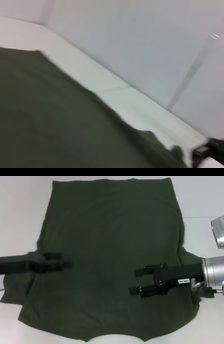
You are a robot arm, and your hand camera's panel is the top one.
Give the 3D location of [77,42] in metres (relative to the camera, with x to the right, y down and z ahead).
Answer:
(-0.157, -0.207, 1.039)

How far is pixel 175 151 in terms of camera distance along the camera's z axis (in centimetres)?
52.5

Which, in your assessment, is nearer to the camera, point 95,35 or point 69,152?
point 69,152

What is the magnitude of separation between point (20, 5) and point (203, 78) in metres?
0.826

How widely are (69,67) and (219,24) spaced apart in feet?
1.796

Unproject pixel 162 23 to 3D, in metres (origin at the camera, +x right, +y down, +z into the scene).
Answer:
(0.205, -0.241, 0.839)

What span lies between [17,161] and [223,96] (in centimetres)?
70.5

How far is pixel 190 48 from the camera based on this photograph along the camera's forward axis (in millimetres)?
800

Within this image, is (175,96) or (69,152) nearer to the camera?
(69,152)

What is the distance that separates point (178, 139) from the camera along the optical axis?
662 millimetres

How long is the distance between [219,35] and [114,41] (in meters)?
0.410

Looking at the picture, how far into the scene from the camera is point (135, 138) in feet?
1.697

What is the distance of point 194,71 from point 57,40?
61.8cm

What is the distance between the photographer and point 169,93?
33.67 inches

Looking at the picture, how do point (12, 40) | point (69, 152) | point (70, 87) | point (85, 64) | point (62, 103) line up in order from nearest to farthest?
point (69, 152) → point (62, 103) → point (70, 87) → point (12, 40) → point (85, 64)

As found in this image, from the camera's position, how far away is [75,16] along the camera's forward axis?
1.025 m

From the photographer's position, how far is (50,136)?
39.8 cm

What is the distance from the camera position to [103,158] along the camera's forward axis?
1.345 feet

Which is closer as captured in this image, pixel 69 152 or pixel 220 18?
pixel 69 152

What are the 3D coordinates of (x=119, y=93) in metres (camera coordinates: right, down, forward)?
(0.035, 0.031, 0.768)

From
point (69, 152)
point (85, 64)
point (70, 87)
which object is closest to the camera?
point (69, 152)

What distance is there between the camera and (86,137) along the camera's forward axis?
0.445 metres

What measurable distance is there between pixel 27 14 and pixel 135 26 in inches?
20.04
